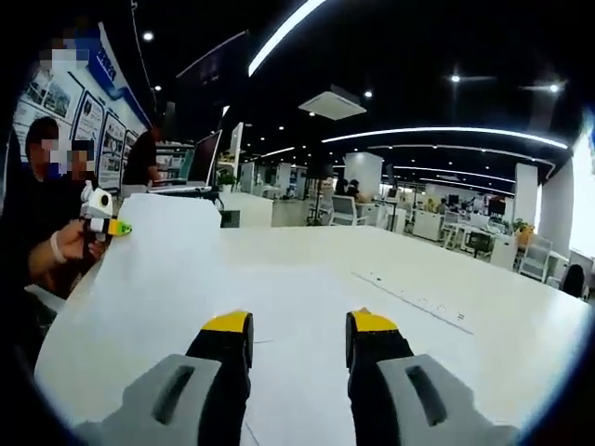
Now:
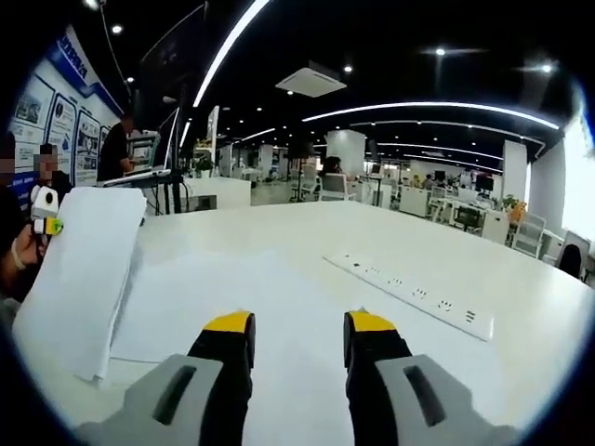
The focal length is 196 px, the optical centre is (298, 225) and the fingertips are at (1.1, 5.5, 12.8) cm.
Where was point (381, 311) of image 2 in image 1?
[383, 313]
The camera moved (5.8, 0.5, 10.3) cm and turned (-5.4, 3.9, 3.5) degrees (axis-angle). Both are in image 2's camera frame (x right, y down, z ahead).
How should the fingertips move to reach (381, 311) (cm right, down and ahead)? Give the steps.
Same point in image 1: (383, 313)
Lens distortion: too large to triangulate
Depth ~ 19.2 cm
Right of the camera ~ 9.4 cm
Down from the camera ~ 9.8 cm
Offset = (right, down, depth) - fingertips = (9.4, 9.8, 19.2) - (1.1, 5.5, 12.8) = (8.3, 4.3, 6.4) cm
Between the fingers? no
